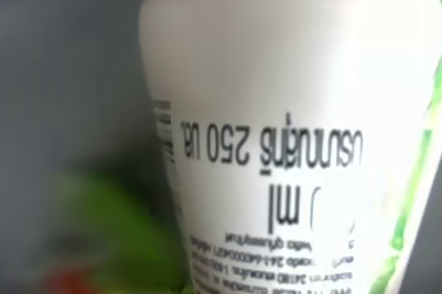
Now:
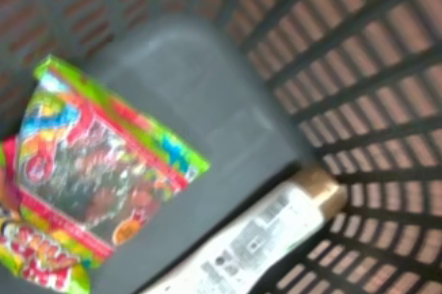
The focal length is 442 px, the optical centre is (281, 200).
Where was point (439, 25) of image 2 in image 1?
out of view
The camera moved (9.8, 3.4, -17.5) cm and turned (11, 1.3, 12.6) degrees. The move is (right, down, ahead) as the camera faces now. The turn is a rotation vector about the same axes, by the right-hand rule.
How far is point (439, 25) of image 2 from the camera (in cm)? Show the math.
In image 1: out of view, so can't triangulate
Estimated depth ≈ 19.6 cm
